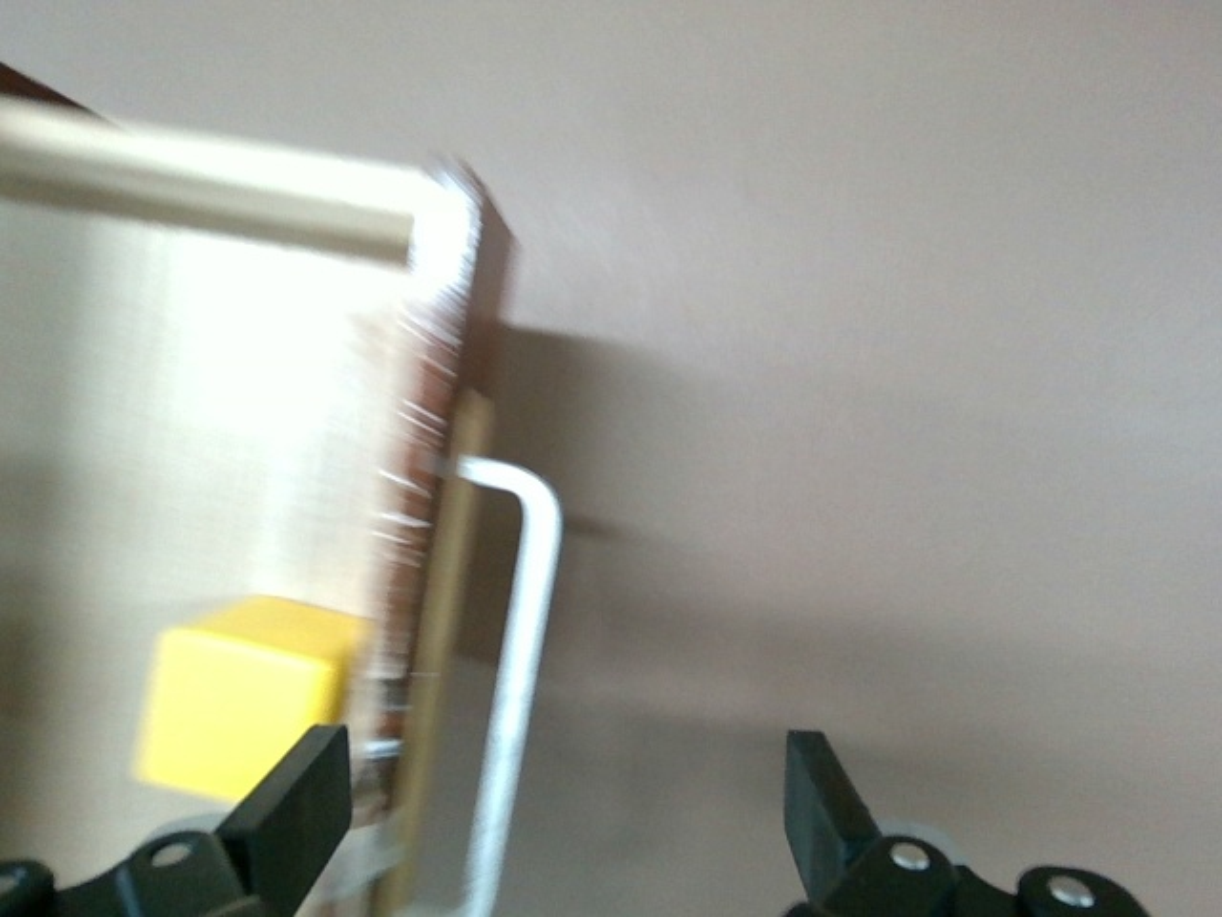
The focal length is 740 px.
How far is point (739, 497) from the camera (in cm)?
38.1
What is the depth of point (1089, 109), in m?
0.358
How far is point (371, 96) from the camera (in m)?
0.383
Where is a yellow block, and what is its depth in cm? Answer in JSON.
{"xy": [239, 692], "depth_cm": 22.4}
